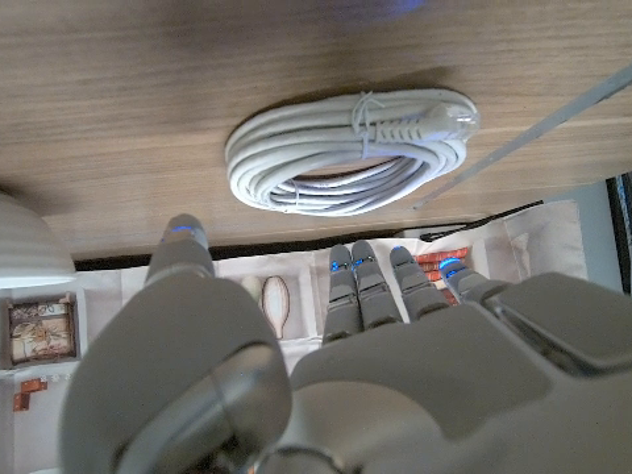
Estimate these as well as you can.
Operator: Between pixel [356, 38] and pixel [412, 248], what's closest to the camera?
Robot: pixel [356, 38]
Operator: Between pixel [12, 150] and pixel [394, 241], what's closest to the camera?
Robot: pixel [12, 150]
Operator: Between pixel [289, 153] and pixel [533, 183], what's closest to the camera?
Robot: pixel [289, 153]
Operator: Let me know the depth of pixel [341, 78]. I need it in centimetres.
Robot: 13.1
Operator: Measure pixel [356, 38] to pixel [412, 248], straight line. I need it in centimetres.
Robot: 56.5
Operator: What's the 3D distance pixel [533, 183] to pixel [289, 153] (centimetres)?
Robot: 34.6
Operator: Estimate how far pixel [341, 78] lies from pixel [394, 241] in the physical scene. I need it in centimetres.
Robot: 52.1
